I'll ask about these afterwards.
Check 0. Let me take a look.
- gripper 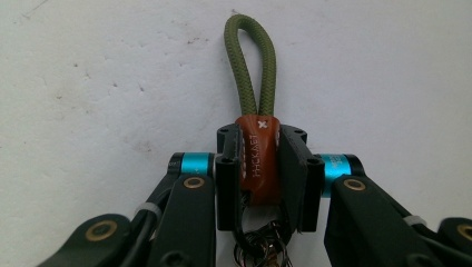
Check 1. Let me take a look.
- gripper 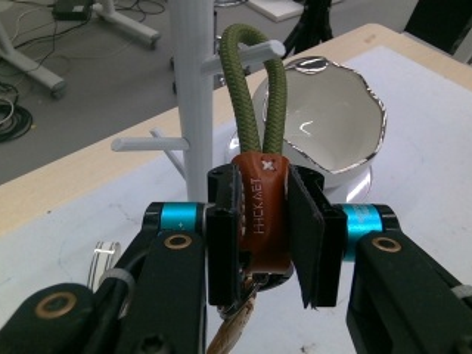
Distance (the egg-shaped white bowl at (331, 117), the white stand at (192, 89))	225 millimetres
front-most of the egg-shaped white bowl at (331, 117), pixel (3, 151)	The egg-shaped white bowl at (331, 117)
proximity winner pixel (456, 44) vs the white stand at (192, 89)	The white stand at (192, 89)
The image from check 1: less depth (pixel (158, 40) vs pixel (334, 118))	Pixel (334, 118)
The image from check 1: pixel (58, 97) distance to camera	1402 millimetres
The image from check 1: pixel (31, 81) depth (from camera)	1459 millimetres
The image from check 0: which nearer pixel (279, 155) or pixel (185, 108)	Pixel (279, 155)
